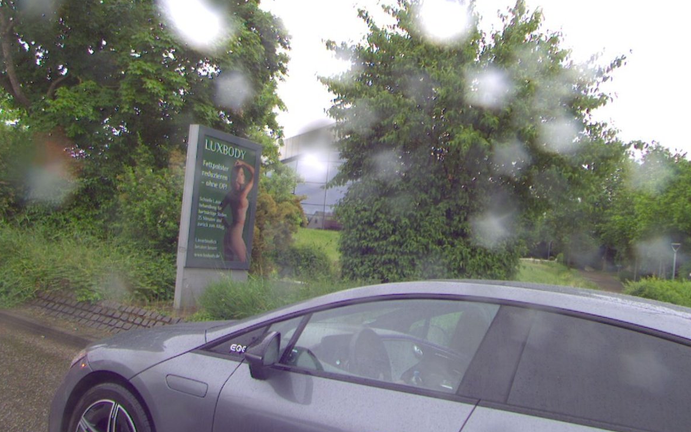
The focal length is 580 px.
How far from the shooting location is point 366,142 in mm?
7453

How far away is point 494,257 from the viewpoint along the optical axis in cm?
761

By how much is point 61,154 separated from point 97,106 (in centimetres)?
116

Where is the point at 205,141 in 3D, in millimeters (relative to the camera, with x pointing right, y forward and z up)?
(-1988, 8280, 1005)

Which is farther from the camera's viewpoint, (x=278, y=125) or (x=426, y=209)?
(x=278, y=125)

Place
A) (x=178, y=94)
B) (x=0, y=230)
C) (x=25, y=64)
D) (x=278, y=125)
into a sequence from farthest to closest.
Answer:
(x=278, y=125), (x=25, y=64), (x=178, y=94), (x=0, y=230)

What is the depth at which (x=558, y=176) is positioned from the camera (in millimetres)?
7086

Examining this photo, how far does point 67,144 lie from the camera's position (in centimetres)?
1100

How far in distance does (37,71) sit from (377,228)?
832 cm

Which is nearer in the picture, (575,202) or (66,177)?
(575,202)

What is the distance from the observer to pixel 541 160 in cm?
741

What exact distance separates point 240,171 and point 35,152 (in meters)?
4.86

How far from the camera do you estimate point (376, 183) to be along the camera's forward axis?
7.75 metres

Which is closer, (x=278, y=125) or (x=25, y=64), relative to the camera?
(x=25, y=64)

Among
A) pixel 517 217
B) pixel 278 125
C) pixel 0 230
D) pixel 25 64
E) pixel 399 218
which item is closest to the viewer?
pixel 399 218

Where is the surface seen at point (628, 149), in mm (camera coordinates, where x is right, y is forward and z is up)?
(3482, 7248, 778)

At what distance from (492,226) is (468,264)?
145 centimetres

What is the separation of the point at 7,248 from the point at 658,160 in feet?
211

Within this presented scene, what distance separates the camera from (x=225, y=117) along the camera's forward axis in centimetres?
1298

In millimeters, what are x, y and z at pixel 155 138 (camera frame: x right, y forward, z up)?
(-3742, 11488, 1461)

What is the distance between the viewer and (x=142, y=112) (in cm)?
1159

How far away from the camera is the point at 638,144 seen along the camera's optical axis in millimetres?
7229

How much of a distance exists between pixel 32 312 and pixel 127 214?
2.30 metres
